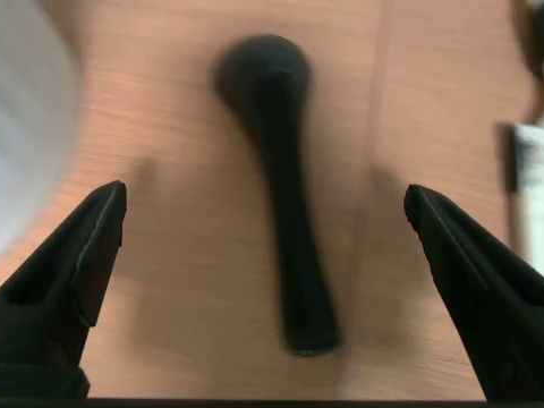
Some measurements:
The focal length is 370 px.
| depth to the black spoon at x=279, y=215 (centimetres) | 15 |
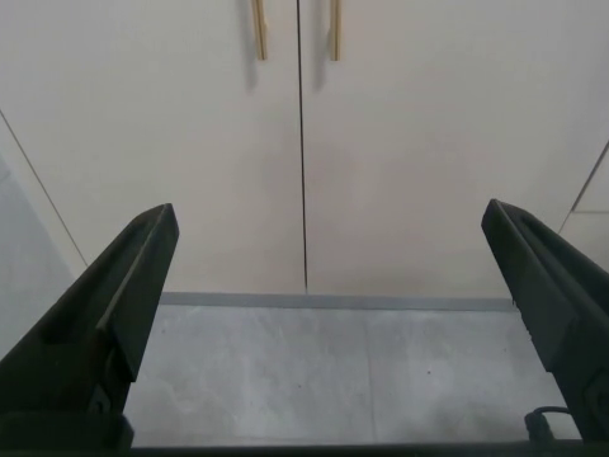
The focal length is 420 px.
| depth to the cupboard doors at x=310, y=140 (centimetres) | 52 |
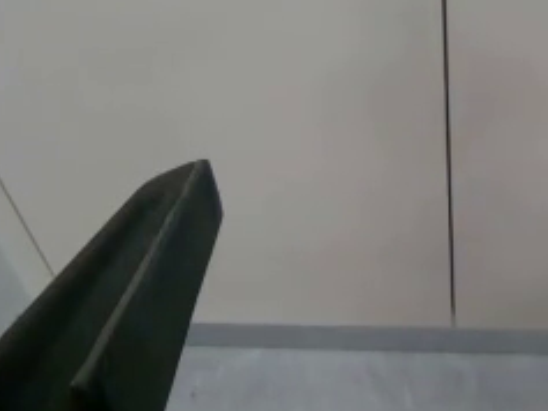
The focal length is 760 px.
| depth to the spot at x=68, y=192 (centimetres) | 68 |
